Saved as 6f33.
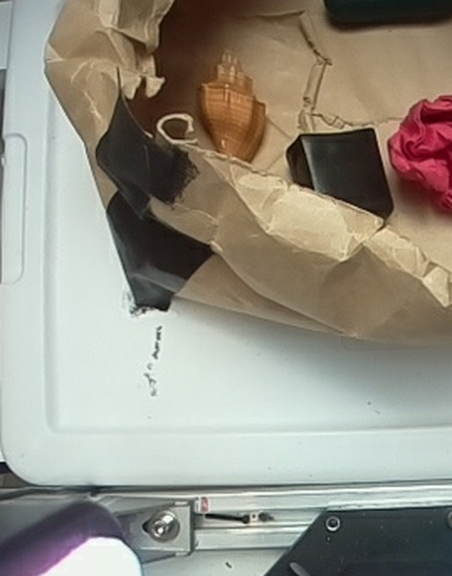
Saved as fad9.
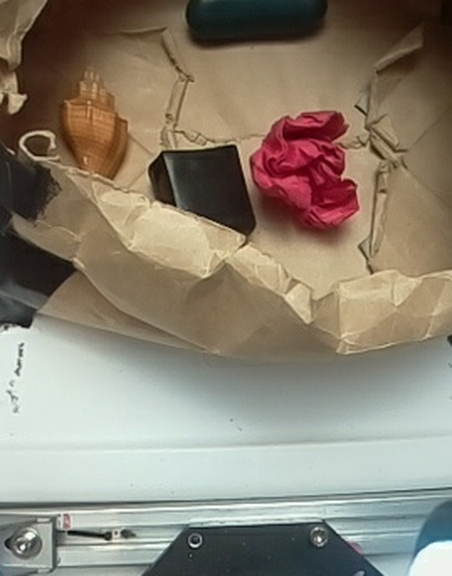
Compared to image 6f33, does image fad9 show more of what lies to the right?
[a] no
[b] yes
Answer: b
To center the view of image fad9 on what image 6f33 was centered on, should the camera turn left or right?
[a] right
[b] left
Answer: b
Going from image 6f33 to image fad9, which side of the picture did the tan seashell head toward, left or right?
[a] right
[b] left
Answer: b
